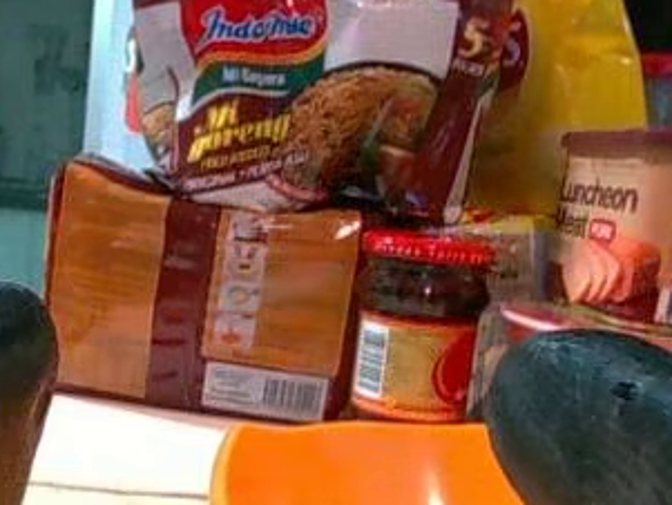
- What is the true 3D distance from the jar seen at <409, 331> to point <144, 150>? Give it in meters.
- 0.186 meters
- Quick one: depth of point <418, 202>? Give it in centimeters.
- 47.1 centimeters
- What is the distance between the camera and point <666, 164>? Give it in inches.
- 14.6 inches
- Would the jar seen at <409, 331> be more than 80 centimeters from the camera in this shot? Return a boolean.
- false
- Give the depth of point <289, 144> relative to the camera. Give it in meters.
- 0.463 meters
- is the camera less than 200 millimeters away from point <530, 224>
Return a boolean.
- false
